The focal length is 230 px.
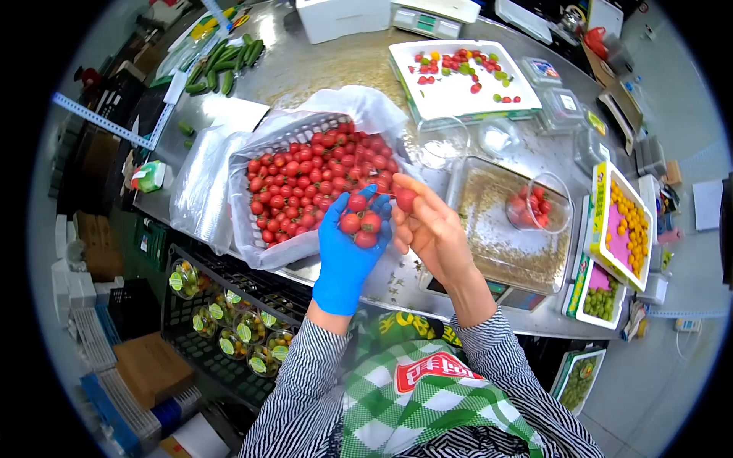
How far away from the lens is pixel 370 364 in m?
0.26

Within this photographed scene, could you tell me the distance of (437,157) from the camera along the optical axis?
0.56 metres

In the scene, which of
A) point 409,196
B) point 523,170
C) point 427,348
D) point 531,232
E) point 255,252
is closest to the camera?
point 409,196

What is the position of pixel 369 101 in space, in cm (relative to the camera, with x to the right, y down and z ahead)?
(-2.5, -24.7, 39.6)

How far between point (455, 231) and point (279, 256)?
31.3 centimetres

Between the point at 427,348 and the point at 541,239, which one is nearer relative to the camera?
the point at 427,348

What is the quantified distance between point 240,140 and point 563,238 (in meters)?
0.84

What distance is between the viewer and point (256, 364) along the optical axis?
55.2 centimetres

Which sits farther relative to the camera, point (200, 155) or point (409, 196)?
point (200, 155)

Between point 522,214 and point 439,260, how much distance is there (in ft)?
0.92

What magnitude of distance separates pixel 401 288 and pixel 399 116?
1.245ft

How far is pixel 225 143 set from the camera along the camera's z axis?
46.1cm

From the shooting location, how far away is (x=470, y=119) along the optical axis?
0.54m

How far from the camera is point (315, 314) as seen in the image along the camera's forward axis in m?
0.29

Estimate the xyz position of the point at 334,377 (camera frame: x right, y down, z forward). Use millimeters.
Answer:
(-71, 216, 293)

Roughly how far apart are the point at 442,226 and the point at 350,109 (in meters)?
0.29

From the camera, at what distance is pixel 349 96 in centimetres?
37.5

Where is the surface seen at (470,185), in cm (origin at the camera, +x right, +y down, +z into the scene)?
(18.1, -9.6, 45.1)

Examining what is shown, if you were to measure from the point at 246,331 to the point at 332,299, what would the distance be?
474 mm

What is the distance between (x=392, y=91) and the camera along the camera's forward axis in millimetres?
580

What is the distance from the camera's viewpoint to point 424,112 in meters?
0.50

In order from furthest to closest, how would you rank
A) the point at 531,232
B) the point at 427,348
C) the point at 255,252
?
the point at 531,232
the point at 255,252
the point at 427,348

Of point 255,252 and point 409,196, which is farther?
point 255,252
